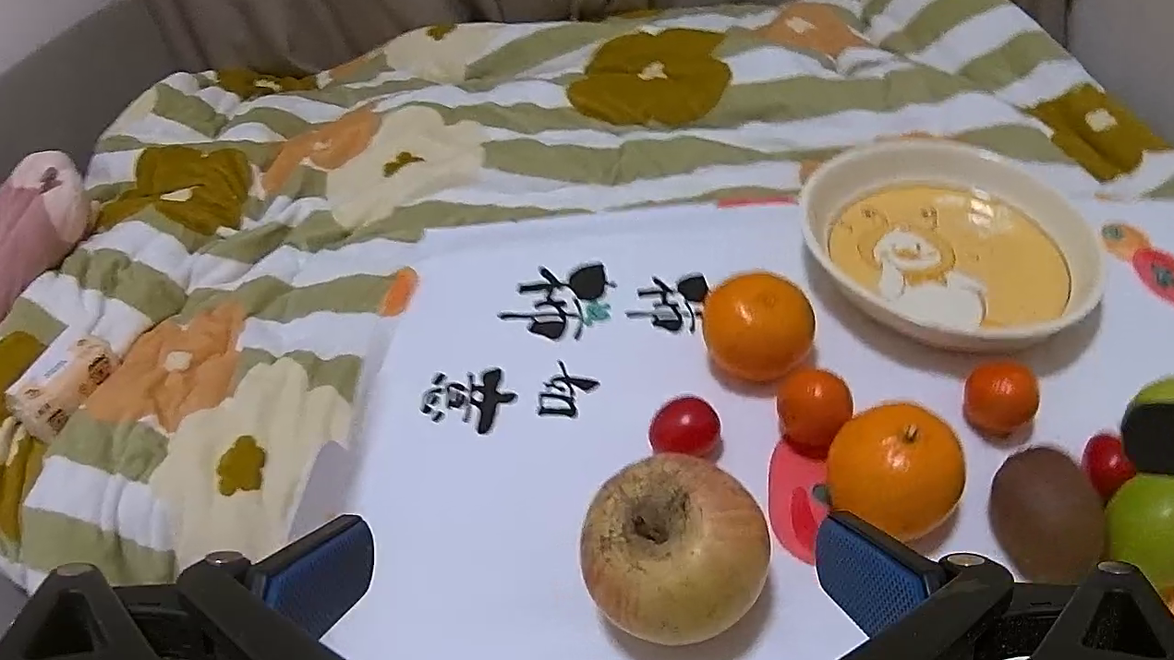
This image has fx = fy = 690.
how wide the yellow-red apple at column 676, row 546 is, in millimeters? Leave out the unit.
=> 70
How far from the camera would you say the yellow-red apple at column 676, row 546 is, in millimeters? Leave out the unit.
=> 234
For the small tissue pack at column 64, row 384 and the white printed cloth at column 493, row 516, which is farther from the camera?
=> small tissue pack
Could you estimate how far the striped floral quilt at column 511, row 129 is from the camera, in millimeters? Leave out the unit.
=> 974
